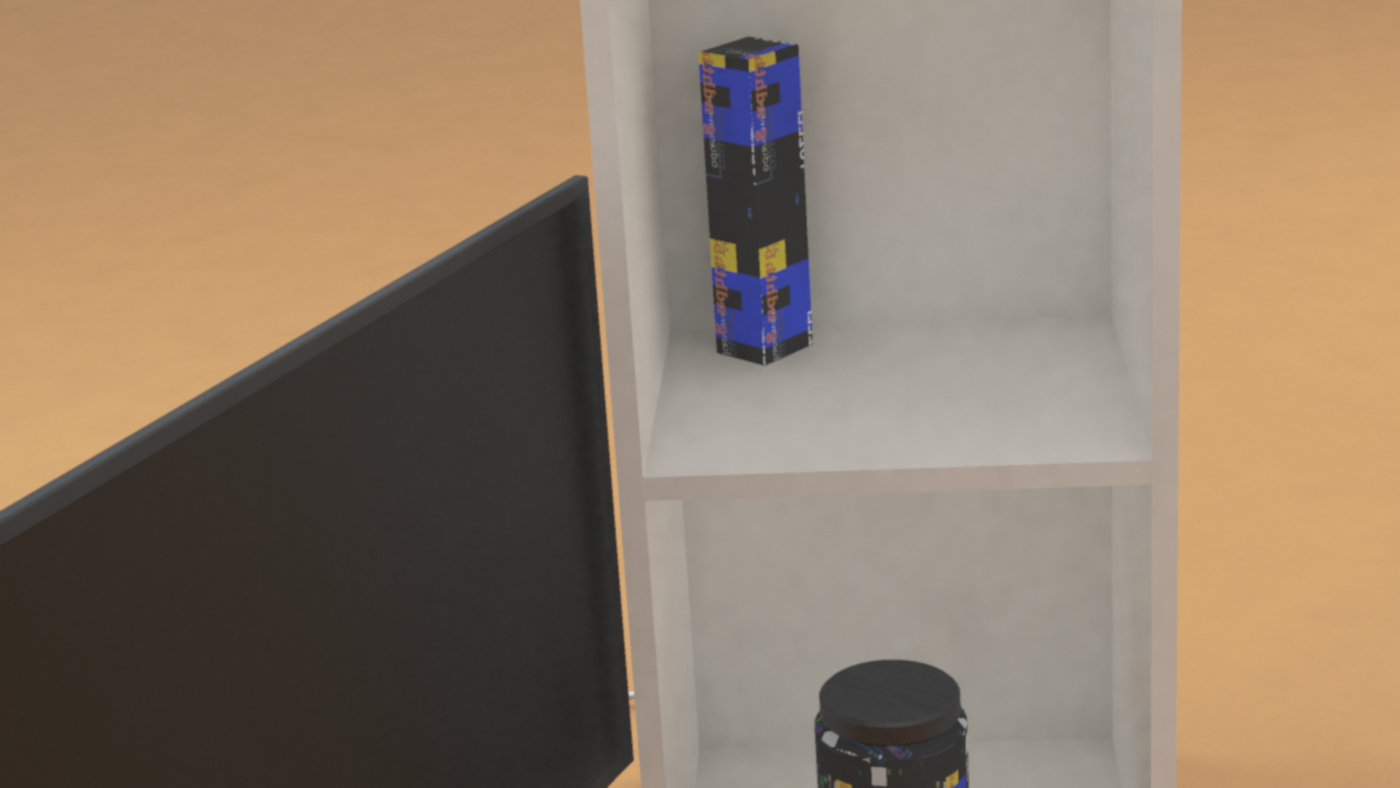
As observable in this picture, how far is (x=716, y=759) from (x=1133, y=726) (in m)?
0.293

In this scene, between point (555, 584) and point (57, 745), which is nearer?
point (57, 745)

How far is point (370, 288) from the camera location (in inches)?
104.56

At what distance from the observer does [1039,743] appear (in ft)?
5.479

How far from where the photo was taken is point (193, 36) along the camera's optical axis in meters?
3.786

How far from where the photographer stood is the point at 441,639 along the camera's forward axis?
125.7 centimetres

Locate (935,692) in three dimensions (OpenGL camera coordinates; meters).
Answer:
(0.134, -0.169, -1.470)

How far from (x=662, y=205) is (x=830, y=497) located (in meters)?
0.216

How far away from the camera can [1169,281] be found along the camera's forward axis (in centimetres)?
131.8

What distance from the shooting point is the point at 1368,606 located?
1.853m

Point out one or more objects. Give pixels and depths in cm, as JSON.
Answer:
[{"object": "jar", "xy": [891, 728], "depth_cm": 143.9}]

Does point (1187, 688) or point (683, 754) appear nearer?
point (683, 754)

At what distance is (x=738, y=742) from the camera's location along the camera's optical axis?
1687 millimetres

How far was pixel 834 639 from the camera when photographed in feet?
5.432

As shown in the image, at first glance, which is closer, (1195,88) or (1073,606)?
(1073,606)

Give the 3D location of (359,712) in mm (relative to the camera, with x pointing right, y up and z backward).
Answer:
(-157, -147, -1197)

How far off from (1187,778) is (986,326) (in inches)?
12.89

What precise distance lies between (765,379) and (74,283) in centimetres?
142.0
